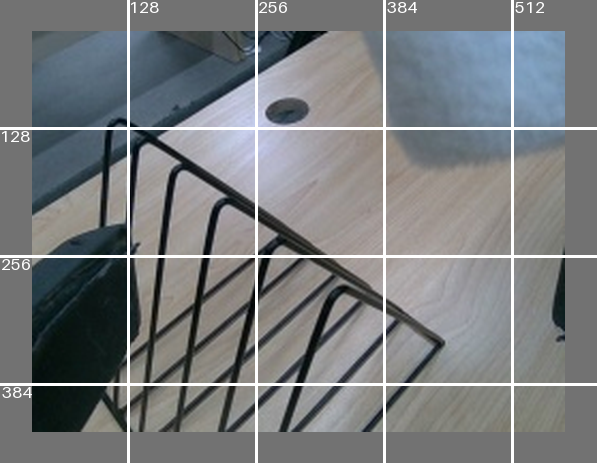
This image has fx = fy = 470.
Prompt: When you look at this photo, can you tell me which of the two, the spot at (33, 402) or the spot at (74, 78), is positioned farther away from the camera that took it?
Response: the spot at (74, 78)

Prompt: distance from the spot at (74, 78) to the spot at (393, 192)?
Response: 69.1 in

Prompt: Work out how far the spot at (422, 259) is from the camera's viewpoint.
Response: 14.7 in, roughly.

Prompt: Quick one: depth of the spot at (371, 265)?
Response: 14.8 in.

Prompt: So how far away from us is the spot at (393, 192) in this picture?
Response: Maybe 16.6 in.

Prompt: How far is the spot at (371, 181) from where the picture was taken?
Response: Approximately 17.1 in.

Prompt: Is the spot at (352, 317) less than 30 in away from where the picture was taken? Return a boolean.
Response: true

